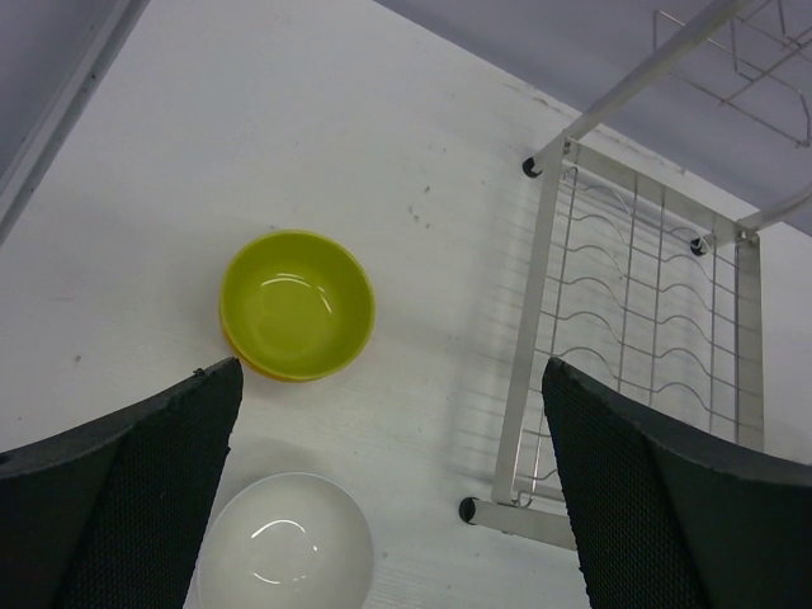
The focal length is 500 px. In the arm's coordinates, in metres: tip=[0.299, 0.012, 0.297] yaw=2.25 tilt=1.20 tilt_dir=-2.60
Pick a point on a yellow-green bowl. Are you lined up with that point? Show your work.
Yellow-green bowl: pixel (297, 303)
Spot straight below the gripper: (276, 446)
Offset right in the image ≈ 0.003 m
Offset up in the image ≈ 0.110 m
Image right, in the arm's axes = (cos(yaw), sin(yaw)) = (cos(2.25), sin(2.25)) = (-0.628, 0.778)
Image up, in the arm's axes = (-sin(yaw), cos(yaw)) = (-0.778, -0.628)
Move = offset right × image right + offset up × image up = 0.003 × (-0.628, 0.778) + 0.110 × (-0.778, -0.628) = (-0.087, -0.067) m
New position = tip + move = (0.299, 0.012) + (-0.087, -0.067) = (0.212, -0.055) m
Length of the move = √((-0.087)² + (-0.067)²) = 0.110 m
Lined up (within 0.02 m)? 0.110 ≥ 0.02, so no
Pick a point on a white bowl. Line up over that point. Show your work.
White bowl: pixel (288, 544)
Spot straight below the gripper: (276, 446)
Offset right in the image ≈ 0.016 m
Offset up in the image ≈ -0.074 m
Image right, in the arm's axes = (cos(yaw), sin(yaw)) = (cos(2.25), sin(2.25)) = (-0.628, 0.778)
Image up, in the arm's axes = (-sin(yaw), cos(yaw)) = (-0.778, -0.628)
Move = offset right × image right + offset up × image up = 0.016 × (-0.628, 0.778) + (-0.074) × (-0.778, -0.628) = (0.048, 0.059) m
New position = tip + move = (0.299, 0.012) + (0.048, 0.059) = (0.347, 0.071) m
Length of the move = √(0.048² + 0.059²) = 0.076 m
Lined up to begin with (within 0.02 m)? 0.076 ≥ 0.02, so no
